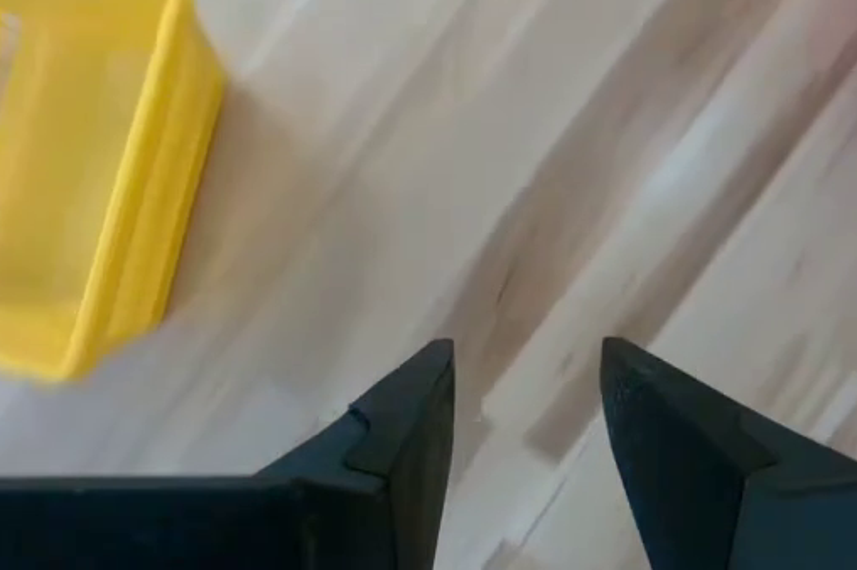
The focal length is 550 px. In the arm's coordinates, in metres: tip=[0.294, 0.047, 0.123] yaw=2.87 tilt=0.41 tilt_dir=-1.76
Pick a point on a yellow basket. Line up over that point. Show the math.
Yellow basket: at (85, 80)
Spot straight below the gripper: (521, 333)
Error right in the picture: about -0.201 m
Error up in the picture: about 0.119 m
Picture right, in the arm's axes = (cos(yaw), sin(yaw)) = (cos(2.87), sin(2.87)) = (-0.963, 0.268)
Picture up, in the arm's axes = (-sin(yaw), cos(yaw)) = (-0.268, -0.963)
Move = error right * picture right + error up * picture up = -0.201 * (-0.963, 0.268) + 0.119 * (-0.268, -0.963) = (0.162, -0.168) m
Goal = tip + move = (0.294, 0.047) + (0.162, -0.168) = (0.456, -0.121) m
Length of the move = sqrt(0.162^2 + (-0.168)^2) = 0.233 m
Lined up before moving (within 0.02 m)? 0.233 >= 0.02, so no
